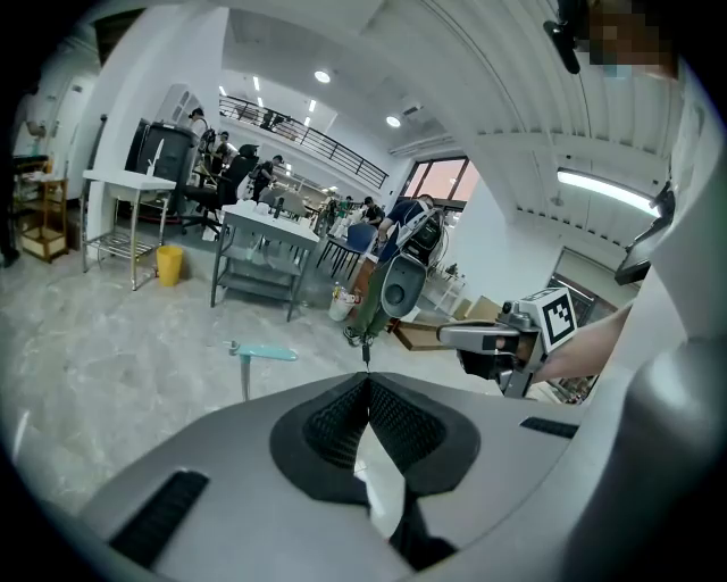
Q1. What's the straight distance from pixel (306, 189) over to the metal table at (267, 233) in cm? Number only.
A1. 563

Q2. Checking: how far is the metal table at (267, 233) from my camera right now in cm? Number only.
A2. 108

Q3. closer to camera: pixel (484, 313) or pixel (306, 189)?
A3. pixel (484, 313)

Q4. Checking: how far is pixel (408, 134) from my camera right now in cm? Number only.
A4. 511

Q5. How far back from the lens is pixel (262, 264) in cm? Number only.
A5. 125

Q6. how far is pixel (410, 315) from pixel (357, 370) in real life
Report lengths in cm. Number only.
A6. 124

